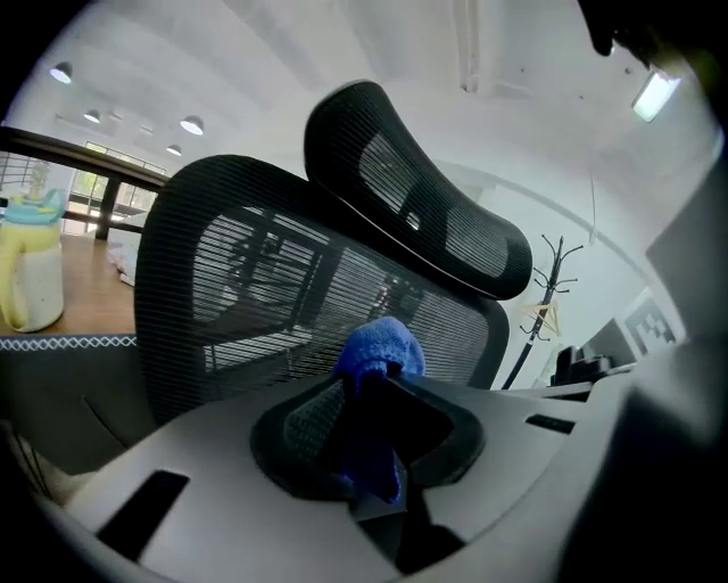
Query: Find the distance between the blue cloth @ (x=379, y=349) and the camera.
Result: about 0.092 m
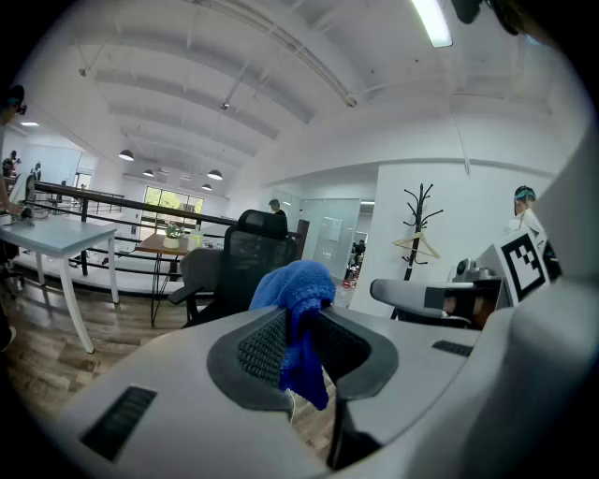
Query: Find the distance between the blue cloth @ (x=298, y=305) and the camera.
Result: about 0.088 m
